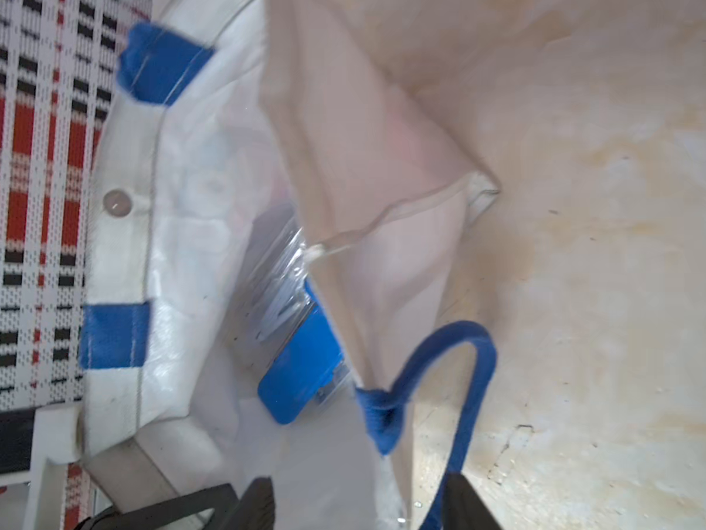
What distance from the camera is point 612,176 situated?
0.302m

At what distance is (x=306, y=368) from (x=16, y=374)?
0.507 metres

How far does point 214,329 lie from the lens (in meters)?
0.249

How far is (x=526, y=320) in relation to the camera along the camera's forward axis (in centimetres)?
32.3

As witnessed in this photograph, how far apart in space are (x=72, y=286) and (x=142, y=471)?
50.5cm

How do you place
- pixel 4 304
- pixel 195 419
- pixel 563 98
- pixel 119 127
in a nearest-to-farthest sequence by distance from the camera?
pixel 119 127, pixel 195 419, pixel 563 98, pixel 4 304

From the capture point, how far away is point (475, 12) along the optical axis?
36.8 cm

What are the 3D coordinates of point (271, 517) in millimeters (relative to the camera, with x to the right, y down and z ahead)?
(-19, 56, 91)

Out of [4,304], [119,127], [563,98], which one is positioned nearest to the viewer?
[119,127]

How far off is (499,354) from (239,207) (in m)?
0.236

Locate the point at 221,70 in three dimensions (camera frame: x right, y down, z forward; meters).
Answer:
(-0.066, -0.090, 0.200)

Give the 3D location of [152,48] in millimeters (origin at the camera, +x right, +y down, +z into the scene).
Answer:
(-94, -94, 187)

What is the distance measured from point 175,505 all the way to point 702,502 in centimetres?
34.2

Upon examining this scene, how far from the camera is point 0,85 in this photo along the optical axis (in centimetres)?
54.3

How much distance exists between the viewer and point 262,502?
85 millimetres

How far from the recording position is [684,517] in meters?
0.262

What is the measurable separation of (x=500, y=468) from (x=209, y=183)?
30.2 cm

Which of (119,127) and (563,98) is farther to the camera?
(563,98)

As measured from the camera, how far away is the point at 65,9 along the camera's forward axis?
1.981 ft

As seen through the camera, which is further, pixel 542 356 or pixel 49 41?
pixel 49 41

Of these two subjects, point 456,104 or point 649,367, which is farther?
point 456,104

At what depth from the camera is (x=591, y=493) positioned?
289 mm

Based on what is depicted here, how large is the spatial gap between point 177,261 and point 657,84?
1.142ft
